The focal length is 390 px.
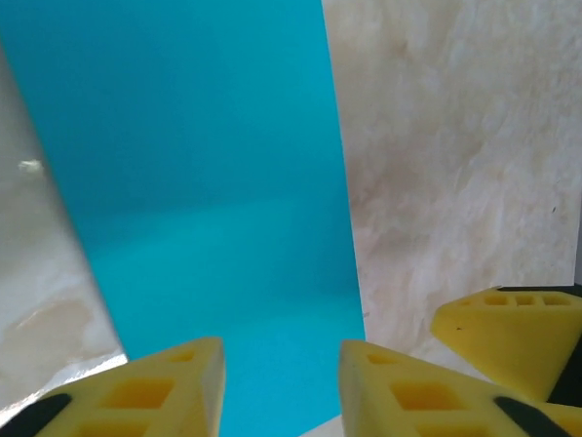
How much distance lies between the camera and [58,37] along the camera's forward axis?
0.106 metres

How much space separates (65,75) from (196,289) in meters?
0.084

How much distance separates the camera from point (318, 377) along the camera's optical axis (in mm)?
202

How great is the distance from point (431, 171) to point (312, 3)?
0.135 meters

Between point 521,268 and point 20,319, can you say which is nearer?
point 20,319

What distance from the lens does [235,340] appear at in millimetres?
163

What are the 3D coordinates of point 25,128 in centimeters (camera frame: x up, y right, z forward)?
(2.6, -7.6, 10.6)

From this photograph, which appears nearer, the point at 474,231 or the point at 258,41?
the point at 258,41

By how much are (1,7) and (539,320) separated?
0.690 feet

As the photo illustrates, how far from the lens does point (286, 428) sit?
19.3cm

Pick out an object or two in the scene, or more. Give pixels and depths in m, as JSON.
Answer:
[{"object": "sheet", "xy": [198, 176], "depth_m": 0.141}]

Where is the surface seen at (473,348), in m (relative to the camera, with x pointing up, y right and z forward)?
(-0.057, 0.080, 0.170)

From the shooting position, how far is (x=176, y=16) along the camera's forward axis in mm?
127

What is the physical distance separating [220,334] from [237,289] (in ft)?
0.064

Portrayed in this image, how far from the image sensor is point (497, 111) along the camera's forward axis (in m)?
0.303

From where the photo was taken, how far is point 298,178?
0.173 m

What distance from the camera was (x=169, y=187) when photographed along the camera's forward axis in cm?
13.4

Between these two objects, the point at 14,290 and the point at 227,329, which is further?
the point at 227,329
